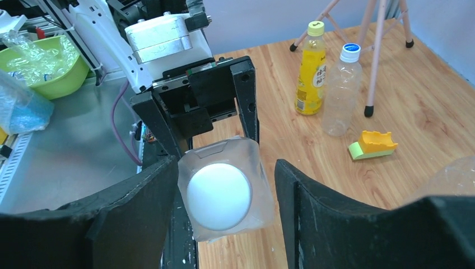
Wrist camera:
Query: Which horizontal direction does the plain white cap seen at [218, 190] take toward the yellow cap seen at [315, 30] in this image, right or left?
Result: Right
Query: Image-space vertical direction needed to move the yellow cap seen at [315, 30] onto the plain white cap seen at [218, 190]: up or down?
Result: Down
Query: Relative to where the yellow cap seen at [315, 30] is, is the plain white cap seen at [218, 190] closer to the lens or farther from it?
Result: Closer
